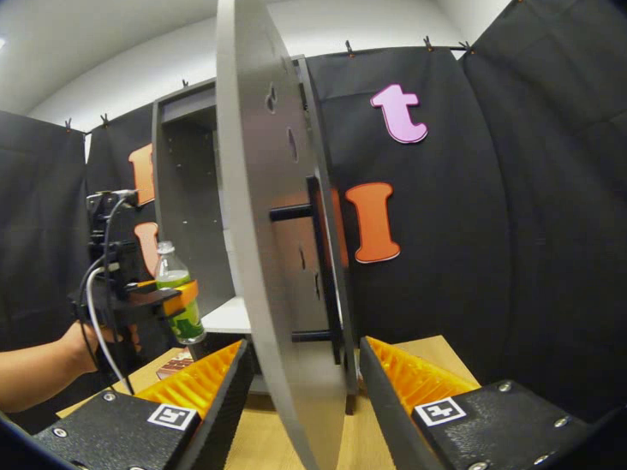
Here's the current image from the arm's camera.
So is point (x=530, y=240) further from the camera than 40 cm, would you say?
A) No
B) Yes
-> B)
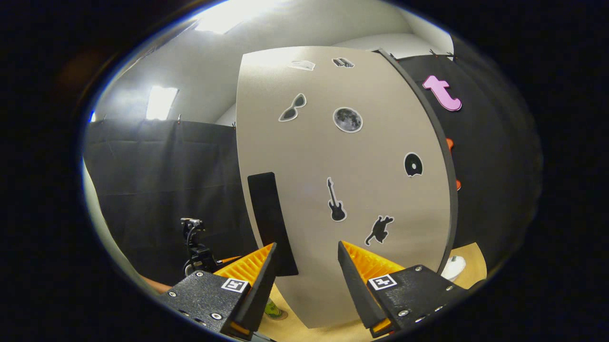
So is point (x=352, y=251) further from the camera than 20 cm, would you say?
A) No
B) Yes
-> A)
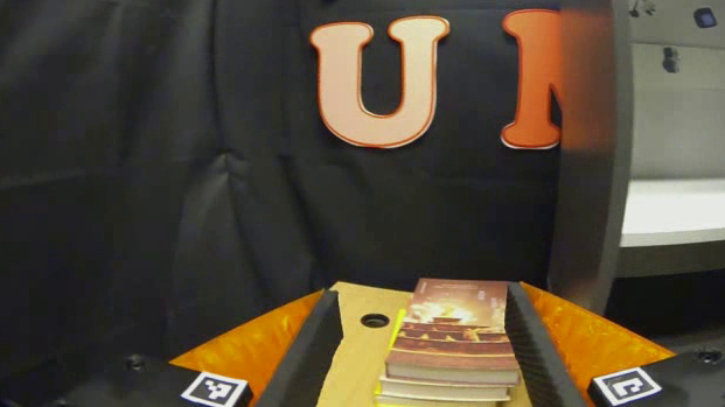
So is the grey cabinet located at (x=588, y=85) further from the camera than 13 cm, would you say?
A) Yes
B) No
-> A)
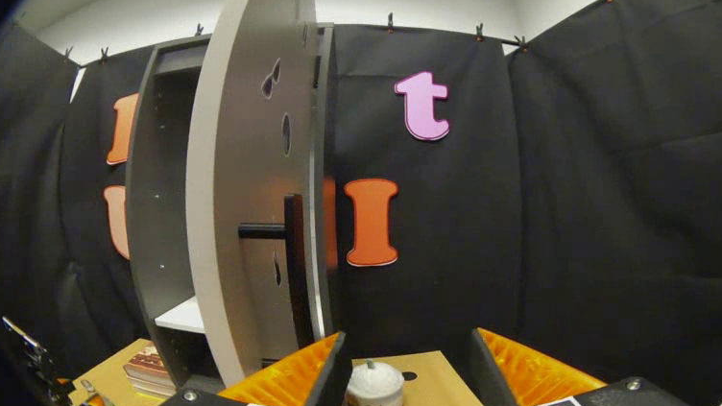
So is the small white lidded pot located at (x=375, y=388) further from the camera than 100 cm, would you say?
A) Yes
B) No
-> B)
